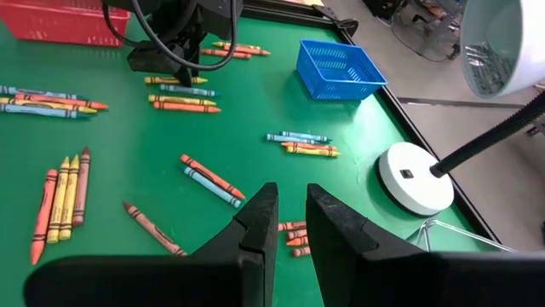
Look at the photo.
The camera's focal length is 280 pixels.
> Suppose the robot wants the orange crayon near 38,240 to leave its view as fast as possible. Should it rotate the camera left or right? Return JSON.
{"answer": "right"}
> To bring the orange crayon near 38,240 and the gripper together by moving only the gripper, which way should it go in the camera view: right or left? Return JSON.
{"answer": "left"}
